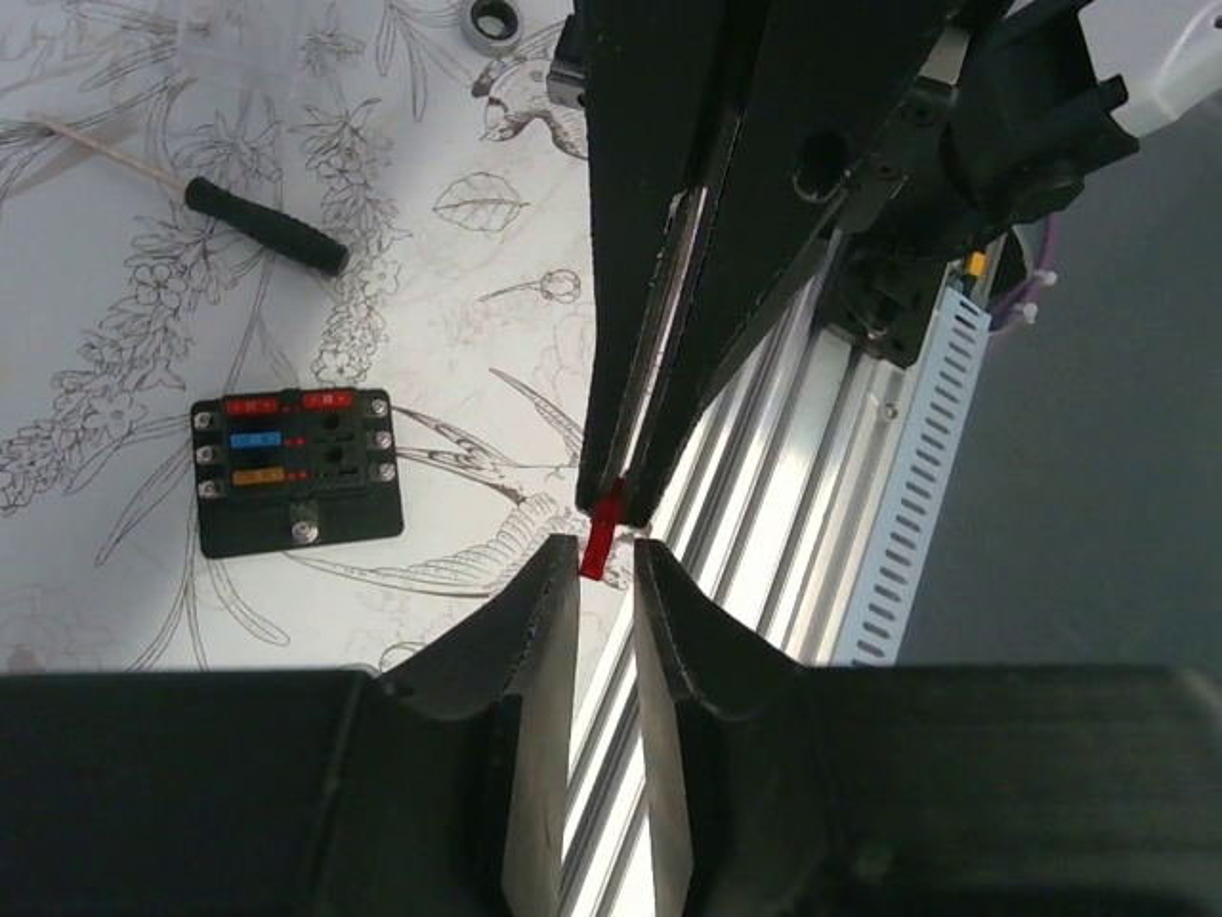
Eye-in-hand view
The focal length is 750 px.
How much jaw opening does the fuse box at (296, 472) require (centimetres)? Answer in JSON.
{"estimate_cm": 8.5}
Tell me: the small red fuse at (600, 541) or the fuse box at (296, 472), which is nearer the camera? Answer in JSON.
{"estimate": "small red fuse"}
Can you measure the small red fuse at (600, 541) to the fuse box at (296, 472) (centimetres)? Answer in JSON.
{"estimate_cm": 21.9}
